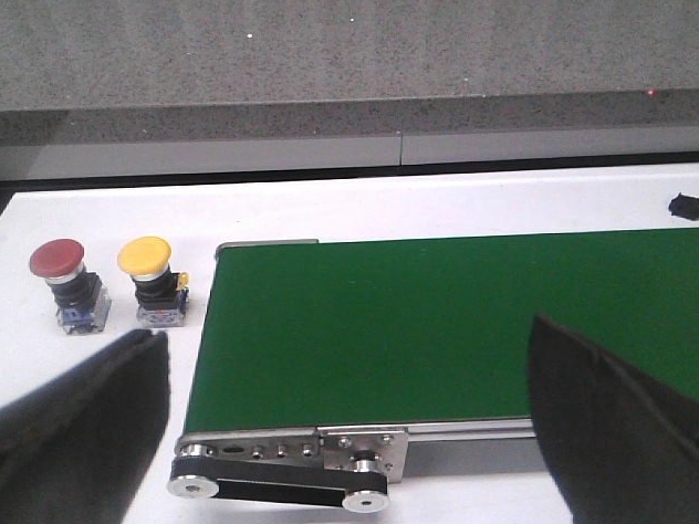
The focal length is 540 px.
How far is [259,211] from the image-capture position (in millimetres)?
550

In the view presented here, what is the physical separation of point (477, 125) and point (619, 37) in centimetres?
21.1

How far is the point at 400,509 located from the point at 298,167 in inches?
14.09

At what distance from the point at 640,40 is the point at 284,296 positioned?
495 millimetres

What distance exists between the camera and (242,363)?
348 millimetres

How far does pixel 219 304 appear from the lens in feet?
1.25

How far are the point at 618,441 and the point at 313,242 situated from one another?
34.4cm

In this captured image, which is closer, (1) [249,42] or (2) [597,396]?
(2) [597,396]

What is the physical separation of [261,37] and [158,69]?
124mm

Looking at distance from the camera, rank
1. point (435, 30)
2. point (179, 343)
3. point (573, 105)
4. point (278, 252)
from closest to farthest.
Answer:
1. point (278, 252)
2. point (179, 343)
3. point (573, 105)
4. point (435, 30)

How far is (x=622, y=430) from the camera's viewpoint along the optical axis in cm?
8.5

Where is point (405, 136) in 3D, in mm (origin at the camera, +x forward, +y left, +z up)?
(558, -58, 130)

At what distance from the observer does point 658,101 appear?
528 millimetres

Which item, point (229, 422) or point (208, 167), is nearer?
point (229, 422)

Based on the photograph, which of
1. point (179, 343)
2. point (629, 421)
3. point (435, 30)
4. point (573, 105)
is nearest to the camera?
point (629, 421)

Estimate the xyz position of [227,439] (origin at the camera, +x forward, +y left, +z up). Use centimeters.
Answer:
(31.3, 6.9, -10.0)

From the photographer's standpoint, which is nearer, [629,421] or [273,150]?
[629,421]

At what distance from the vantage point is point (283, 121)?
530mm

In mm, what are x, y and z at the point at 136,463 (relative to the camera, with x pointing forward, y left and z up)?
(101, 39, -36)

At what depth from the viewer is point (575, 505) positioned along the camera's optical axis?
101 millimetres

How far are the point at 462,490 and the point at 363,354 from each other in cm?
10.8

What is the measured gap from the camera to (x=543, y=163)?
1.940 feet

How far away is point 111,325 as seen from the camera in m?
0.45
